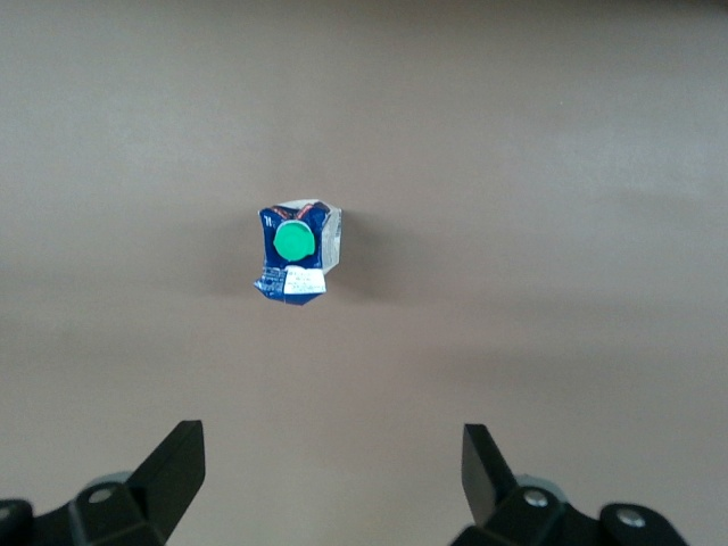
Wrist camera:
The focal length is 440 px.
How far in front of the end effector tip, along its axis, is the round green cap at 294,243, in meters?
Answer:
Close to 0.222 meters.
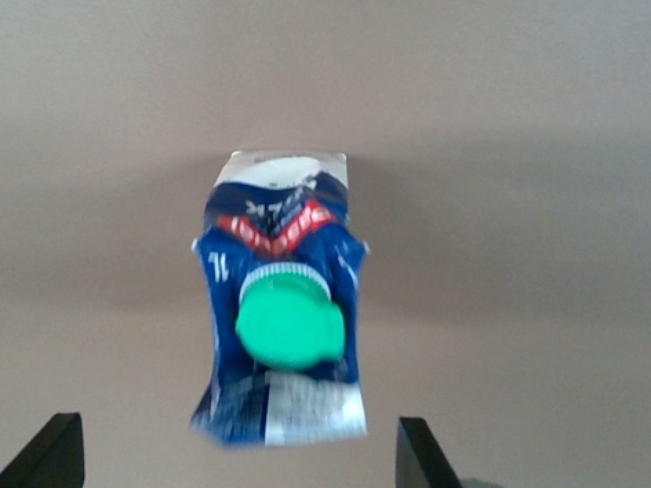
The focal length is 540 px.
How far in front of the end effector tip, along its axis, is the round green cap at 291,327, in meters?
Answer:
Close to 0.014 meters.
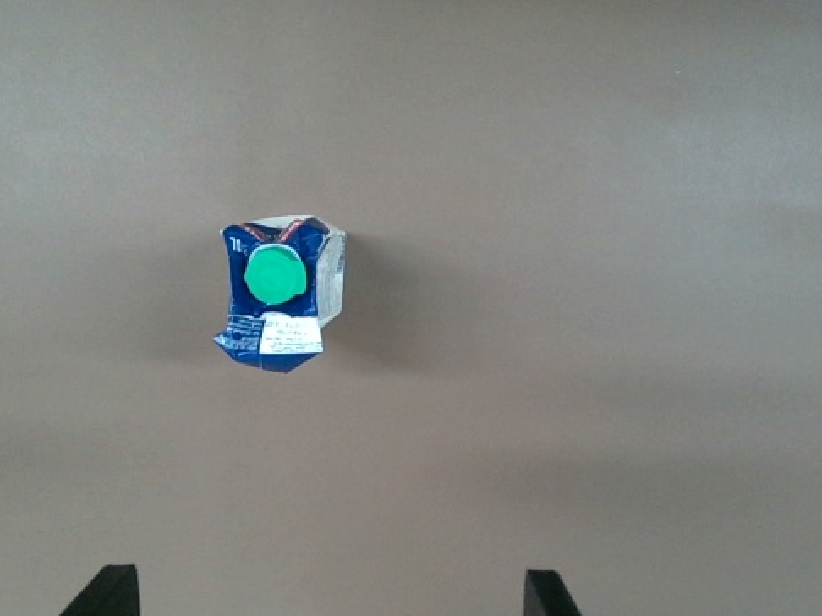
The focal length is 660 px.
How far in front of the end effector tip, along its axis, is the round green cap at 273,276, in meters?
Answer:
Close to 0.218 meters.
